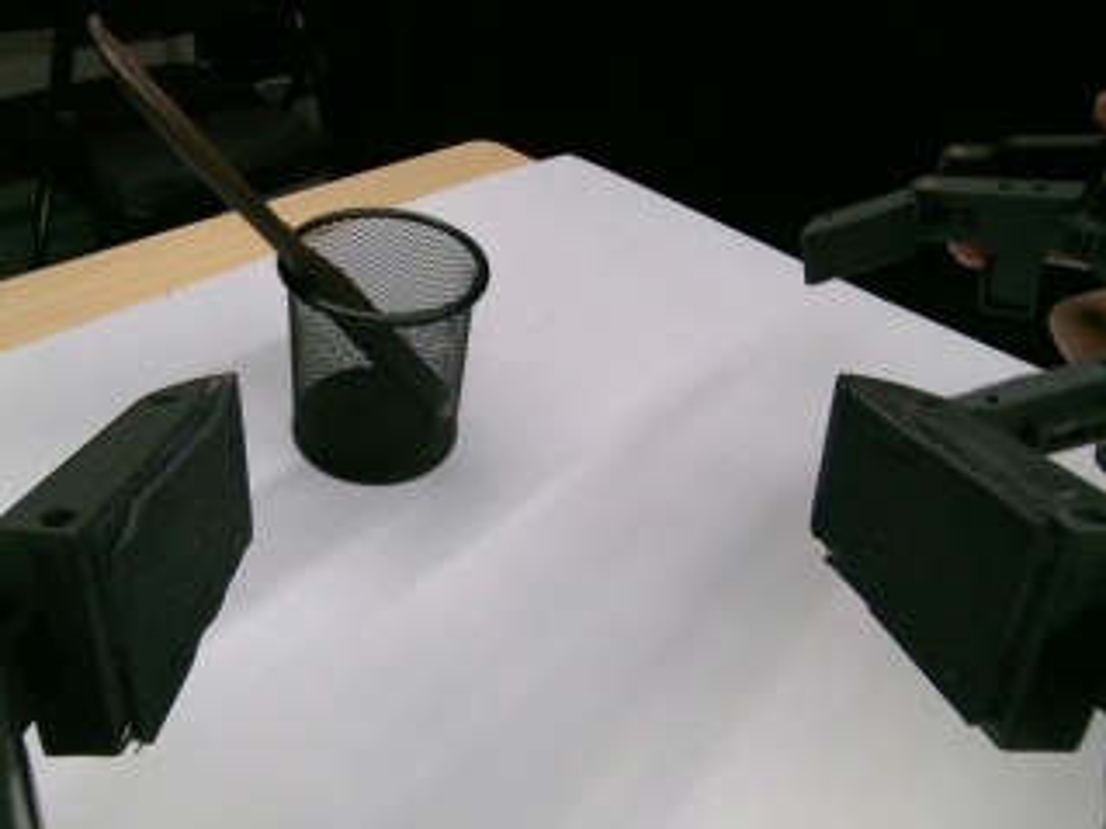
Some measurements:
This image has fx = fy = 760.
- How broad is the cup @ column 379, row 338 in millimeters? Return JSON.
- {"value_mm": 74}
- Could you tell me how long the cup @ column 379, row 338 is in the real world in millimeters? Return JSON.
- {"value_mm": 129}
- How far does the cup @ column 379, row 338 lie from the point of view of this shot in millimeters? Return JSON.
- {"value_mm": 301}
